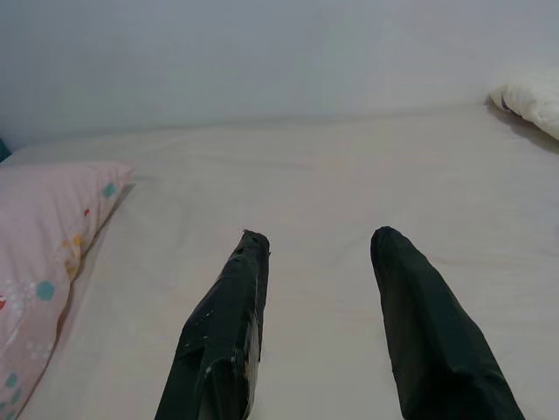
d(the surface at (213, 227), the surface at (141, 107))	44.9 centimeters
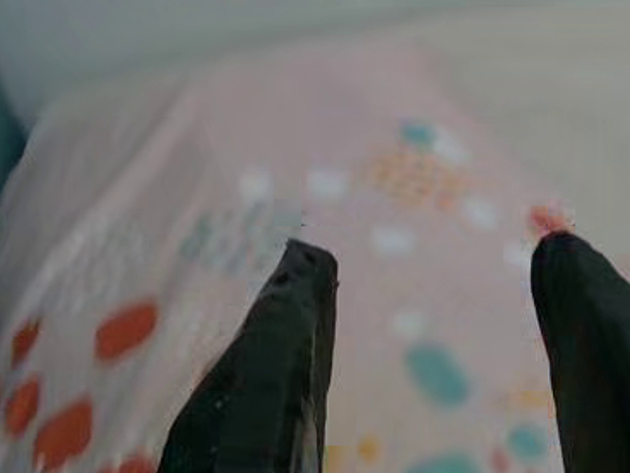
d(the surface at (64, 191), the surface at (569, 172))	40.6 centimeters
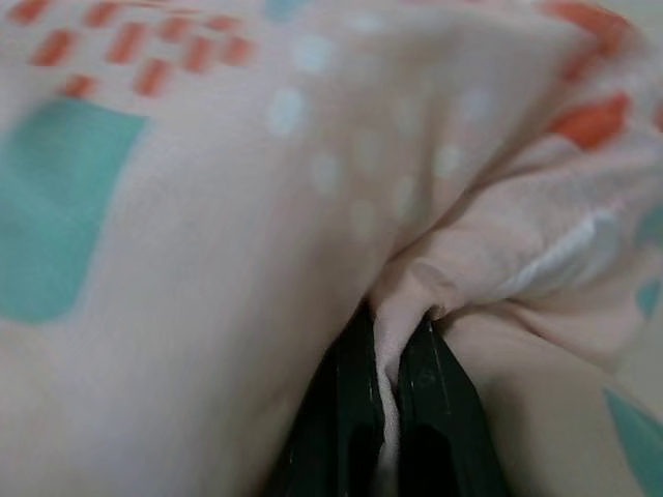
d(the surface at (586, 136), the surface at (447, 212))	3.4 centimeters
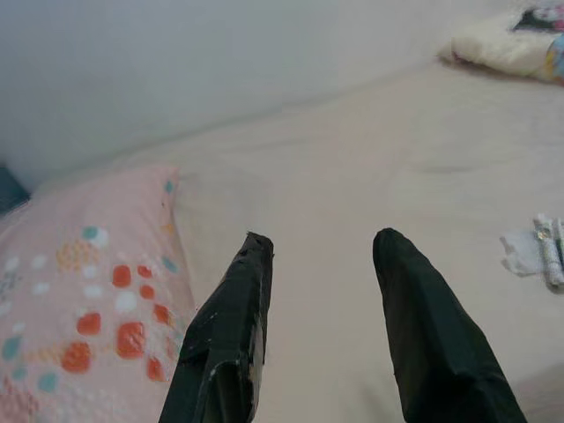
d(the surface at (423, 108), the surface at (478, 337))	94.5 centimeters
